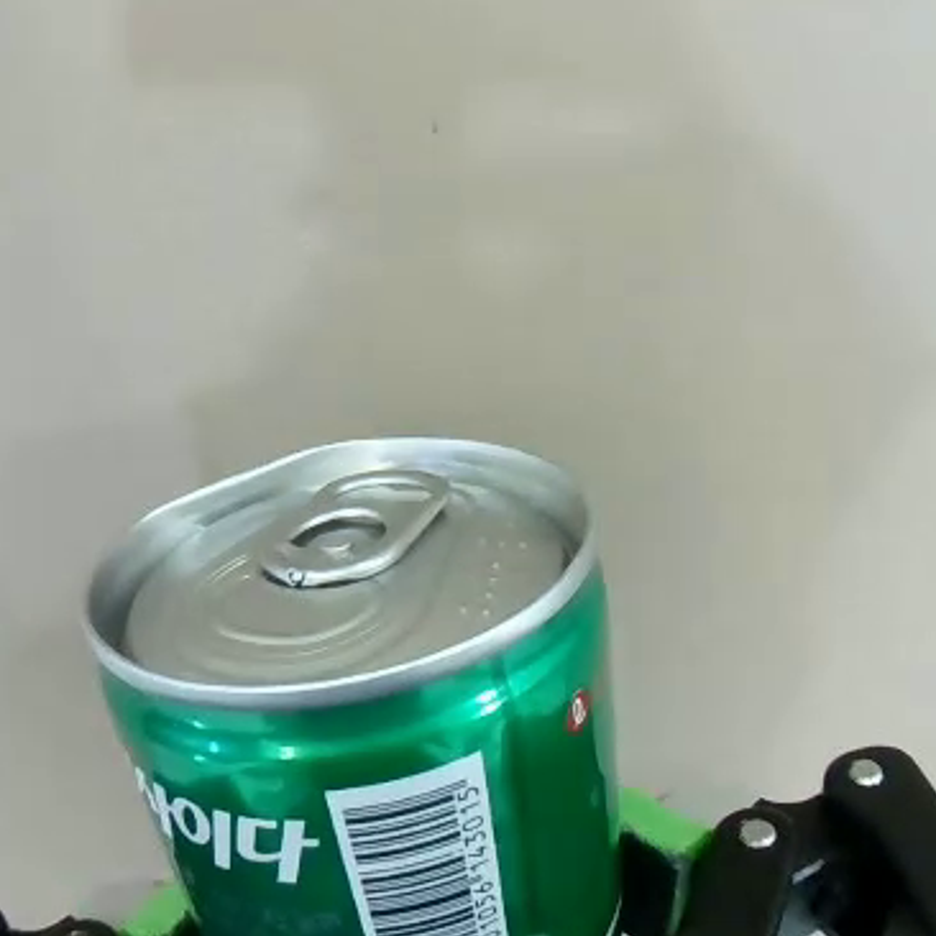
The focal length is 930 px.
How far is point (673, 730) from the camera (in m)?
0.168
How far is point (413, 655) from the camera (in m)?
0.085
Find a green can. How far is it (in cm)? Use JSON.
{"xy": [346, 638], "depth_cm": 9.0}
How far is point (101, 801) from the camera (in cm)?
17.5
